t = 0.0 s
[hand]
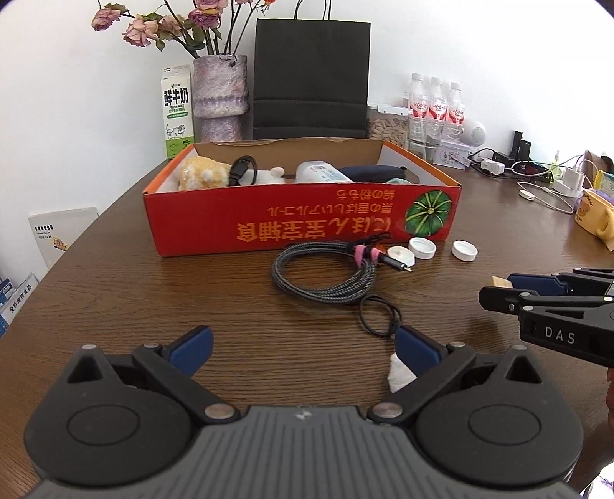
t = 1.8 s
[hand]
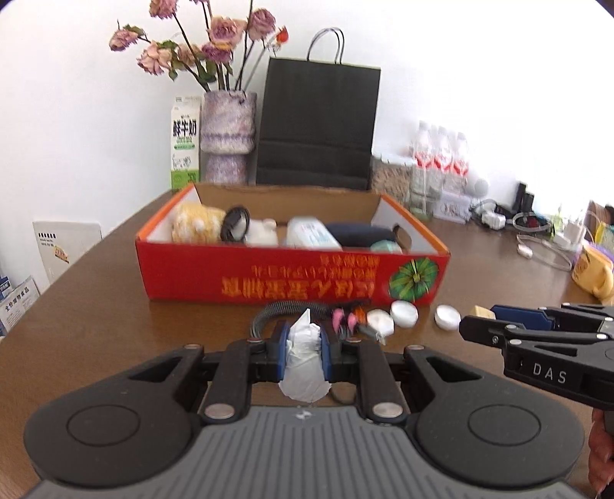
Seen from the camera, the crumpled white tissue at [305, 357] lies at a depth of 11.6 centimetres.
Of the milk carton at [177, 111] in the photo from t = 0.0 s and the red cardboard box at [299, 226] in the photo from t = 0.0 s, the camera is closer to the red cardboard box.
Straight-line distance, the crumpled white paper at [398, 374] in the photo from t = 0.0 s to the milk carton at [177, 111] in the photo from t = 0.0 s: 69.0 centimetres.
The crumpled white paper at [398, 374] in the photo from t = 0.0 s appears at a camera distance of 16.1 centimetres.
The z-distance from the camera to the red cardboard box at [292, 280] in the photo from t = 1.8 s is 28.1 centimetres.
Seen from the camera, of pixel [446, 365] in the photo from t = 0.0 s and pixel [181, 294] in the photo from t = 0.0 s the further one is pixel [181, 294] in the photo from t = 0.0 s.
